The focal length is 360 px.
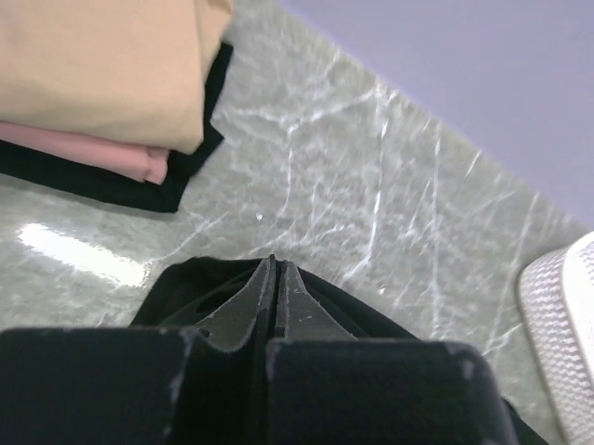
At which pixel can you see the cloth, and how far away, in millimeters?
(187,288), 334 millimeters

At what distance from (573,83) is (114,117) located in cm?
52.1

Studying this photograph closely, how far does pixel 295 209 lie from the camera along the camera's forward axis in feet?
1.358

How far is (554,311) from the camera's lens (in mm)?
490

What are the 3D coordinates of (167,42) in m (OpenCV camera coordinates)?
(-0.096, -0.137, 0.271)

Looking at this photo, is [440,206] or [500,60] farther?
[440,206]

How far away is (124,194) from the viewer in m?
0.312

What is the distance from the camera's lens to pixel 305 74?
46.1cm

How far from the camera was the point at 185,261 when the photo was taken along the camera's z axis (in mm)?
346

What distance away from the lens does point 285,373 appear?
32 millimetres

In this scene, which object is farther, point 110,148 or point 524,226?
point 524,226

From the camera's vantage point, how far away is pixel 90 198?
32.5 cm

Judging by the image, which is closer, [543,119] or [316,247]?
[316,247]

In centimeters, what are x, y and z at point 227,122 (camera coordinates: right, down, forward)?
(-7.4, -11.2, 39.9)

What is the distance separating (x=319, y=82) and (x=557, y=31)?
0.887 ft

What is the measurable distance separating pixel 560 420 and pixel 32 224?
72.0 centimetres

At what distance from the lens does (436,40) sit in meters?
0.451

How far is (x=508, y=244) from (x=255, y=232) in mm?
419
